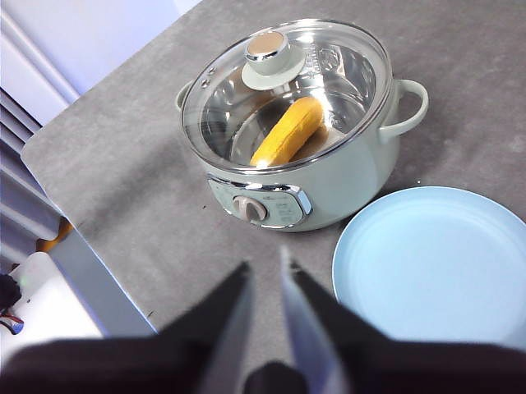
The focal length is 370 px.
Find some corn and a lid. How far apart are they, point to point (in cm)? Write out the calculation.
Corn: pixel (302, 118), depth: about 44.5 cm
Lid: pixel (331, 61), depth: about 46.3 cm
Offset in the image plane: about 8.3 cm
Depth offset = 46.3 - 44.5 = 1.8 cm
Total distance = sqrt(offset in the image plane^2 + depth offset^2) = sqrt(8.3^2 + 1.8^2) = 8.5 cm
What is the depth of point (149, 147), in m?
0.653
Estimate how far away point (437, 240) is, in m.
0.404
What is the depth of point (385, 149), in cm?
39.4
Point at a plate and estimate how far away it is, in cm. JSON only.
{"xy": [430, 258], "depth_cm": 39.6}
